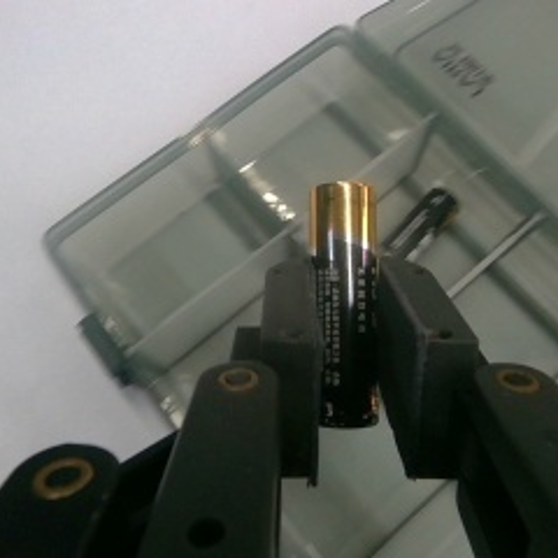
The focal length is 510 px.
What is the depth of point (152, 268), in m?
0.199
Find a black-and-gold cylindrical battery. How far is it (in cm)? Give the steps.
Position in the image: (342, 201)
Edge pixels: (341, 182), (349, 426)
Span in the image = √((349 − 341)² + (426 − 182)²) = 244 px
True span ≈ 4.8 cm
Depth = focal length × true span ÷ span in the image = 510 × 4.8 ÷ 244 = 10.0 cm
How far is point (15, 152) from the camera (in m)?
0.217
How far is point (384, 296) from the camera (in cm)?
9.4
